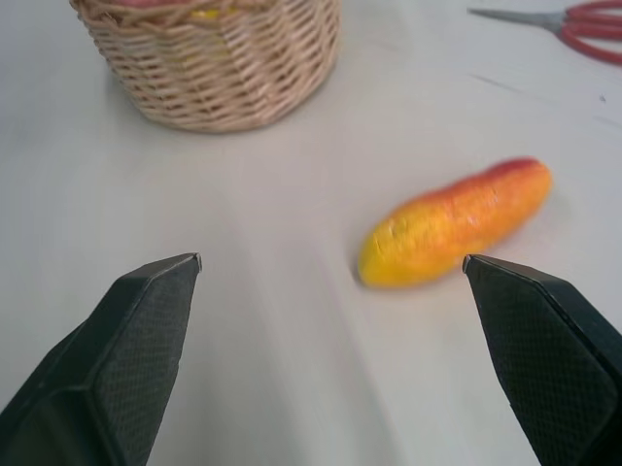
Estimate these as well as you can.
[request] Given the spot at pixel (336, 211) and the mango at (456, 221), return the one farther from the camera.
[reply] The spot at pixel (336, 211) is farther.
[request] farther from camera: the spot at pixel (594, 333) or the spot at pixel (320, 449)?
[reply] The spot at pixel (320, 449) is the farther one.
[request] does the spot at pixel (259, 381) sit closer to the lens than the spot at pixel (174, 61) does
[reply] Yep
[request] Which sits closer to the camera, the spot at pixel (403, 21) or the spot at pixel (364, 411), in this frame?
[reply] Pretty sure it's the spot at pixel (364, 411).
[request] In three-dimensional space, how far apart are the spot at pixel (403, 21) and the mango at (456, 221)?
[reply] Best guess: 10.2 inches.
